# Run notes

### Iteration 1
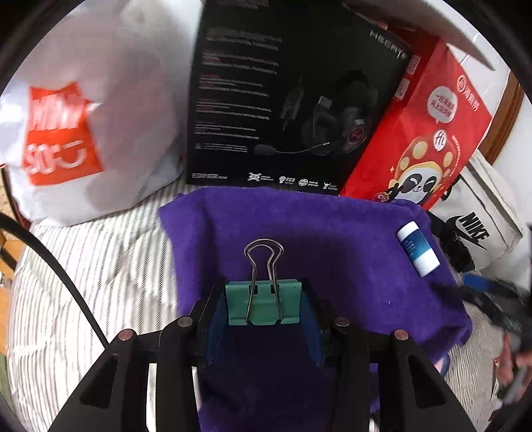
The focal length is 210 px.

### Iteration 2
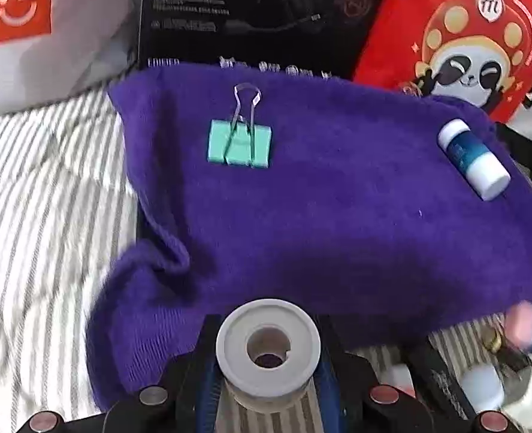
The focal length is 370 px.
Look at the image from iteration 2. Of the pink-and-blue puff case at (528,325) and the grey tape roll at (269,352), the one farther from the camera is the pink-and-blue puff case.
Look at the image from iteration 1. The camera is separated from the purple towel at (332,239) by 222 millimetres.
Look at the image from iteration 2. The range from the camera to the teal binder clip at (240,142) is 246 millimetres.
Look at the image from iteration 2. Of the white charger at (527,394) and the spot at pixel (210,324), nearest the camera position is the spot at pixel (210,324).
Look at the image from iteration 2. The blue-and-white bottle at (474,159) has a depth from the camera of 291 millimetres.
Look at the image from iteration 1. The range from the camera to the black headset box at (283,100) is 163 millimetres.
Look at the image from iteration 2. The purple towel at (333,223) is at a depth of 235 millimetres.
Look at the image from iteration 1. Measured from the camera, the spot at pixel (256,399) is 113 millimetres away.
